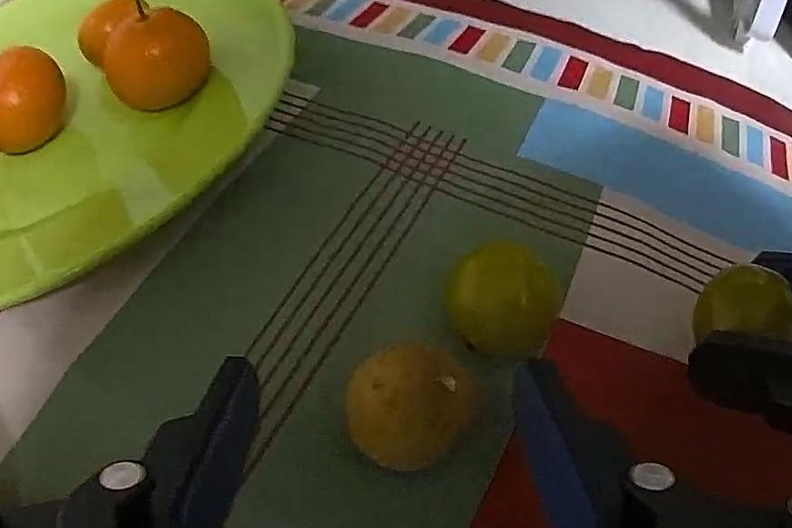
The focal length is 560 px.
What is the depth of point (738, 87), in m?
0.227
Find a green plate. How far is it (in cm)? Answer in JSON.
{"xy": [173, 188], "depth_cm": 15.5}
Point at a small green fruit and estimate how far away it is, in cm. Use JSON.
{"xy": [744, 303], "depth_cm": 10.9}
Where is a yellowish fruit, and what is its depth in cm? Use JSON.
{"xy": [408, 405], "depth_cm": 10.9}
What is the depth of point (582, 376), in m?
0.136
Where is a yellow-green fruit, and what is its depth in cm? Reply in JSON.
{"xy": [503, 297], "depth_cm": 12.8}
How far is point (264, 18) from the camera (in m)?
0.215
